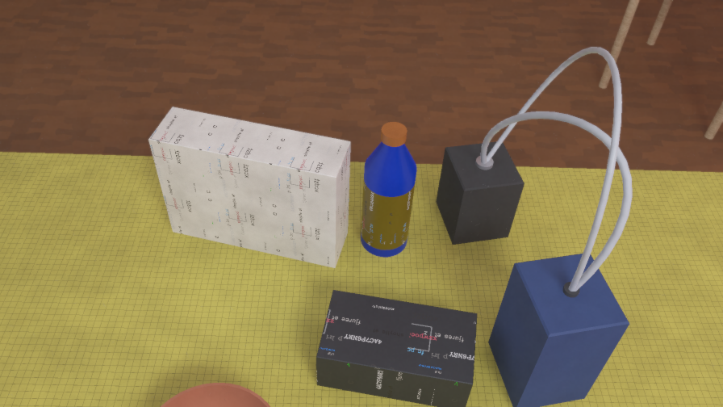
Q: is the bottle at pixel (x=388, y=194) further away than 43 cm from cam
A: Yes
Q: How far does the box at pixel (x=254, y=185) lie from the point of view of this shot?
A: 79.3 cm
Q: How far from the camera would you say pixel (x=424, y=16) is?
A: 255.8 cm
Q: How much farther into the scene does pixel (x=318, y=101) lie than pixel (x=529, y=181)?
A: 117.0 cm
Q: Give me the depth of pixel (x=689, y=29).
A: 256.4 cm
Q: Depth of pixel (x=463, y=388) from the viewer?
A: 70.2 cm
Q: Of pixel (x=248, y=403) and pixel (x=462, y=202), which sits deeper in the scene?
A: Pixel (x=462, y=202)
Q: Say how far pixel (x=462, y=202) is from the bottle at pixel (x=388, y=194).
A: 10.7 cm
